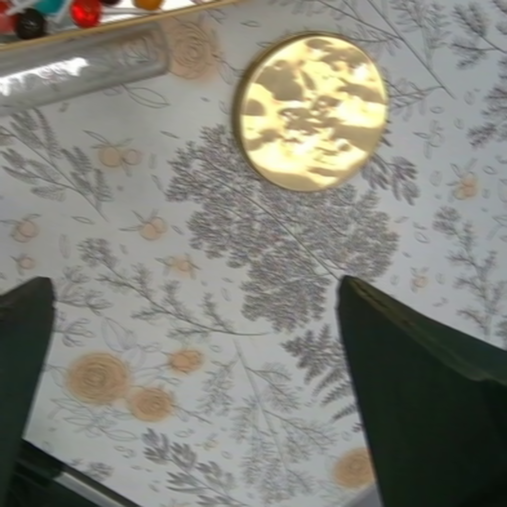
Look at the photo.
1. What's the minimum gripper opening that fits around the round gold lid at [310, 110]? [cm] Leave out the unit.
8.3
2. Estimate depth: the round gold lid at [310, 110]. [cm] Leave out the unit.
26.4
